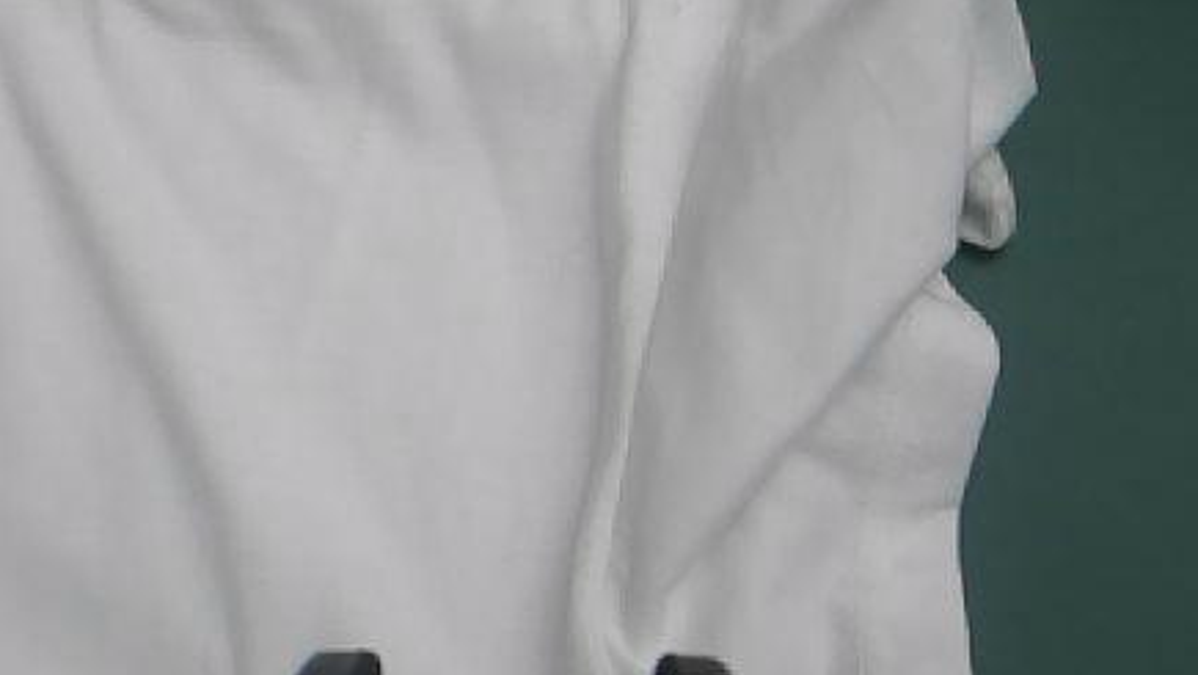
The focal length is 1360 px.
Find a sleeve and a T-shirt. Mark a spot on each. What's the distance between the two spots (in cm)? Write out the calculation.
Sleeve: at (816, 373), depth: about 31.6 cm
T-shirt: at (221, 238), depth: about 35.2 cm
Offset in the image plane: about 15.0 cm
Depth offset = 35.2 - 31.6 = 3.6 cm
Distance = sqrt(offset in the image plane^2 + depth offset^2) = sqrt(15.0^2 + 3.6^2) = 15.4 cm
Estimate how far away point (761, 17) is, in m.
0.349
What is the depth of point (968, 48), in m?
0.338
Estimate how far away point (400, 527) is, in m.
0.321
